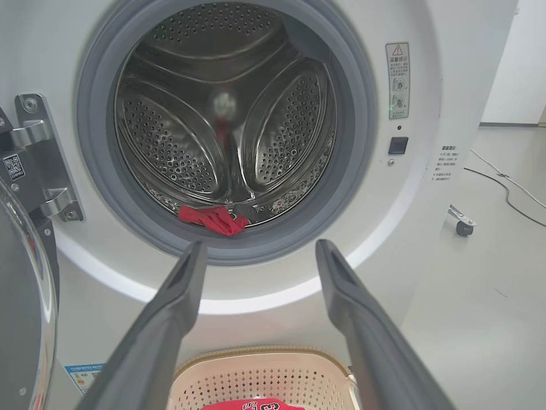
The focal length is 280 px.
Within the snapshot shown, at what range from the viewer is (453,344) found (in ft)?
1.969

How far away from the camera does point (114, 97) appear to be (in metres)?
0.258

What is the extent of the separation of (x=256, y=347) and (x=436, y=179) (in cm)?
33.6

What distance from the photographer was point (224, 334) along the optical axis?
39.7 cm

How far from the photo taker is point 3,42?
207mm

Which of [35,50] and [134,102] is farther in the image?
[134,102]

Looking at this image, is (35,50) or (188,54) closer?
(35,50)

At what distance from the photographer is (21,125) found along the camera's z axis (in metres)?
0.234

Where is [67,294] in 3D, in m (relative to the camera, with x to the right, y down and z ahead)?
(-0.244, 0.108, 0.317)

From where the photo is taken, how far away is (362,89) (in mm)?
285

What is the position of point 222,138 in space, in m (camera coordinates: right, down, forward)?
(-0.064, -0.084, 0.356)

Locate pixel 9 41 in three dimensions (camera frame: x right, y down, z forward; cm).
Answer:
(-22.0, -13.8, 20.8)

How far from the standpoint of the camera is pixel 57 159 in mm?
255

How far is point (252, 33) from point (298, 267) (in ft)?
0.945

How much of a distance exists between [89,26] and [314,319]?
0.436 m

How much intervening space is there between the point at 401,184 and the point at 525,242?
943mm

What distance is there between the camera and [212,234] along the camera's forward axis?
1.236 ft

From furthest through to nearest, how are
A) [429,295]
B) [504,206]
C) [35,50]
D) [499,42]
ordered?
[504,206]
[429,295]
[499,42]
[35,50]

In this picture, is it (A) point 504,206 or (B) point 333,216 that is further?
(A) point 504,206

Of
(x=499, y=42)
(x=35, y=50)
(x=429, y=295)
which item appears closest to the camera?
(x=35, y=50)

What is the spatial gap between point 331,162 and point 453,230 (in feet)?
2.883

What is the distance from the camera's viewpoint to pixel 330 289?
8.3 cm

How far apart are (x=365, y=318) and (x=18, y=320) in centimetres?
25.9
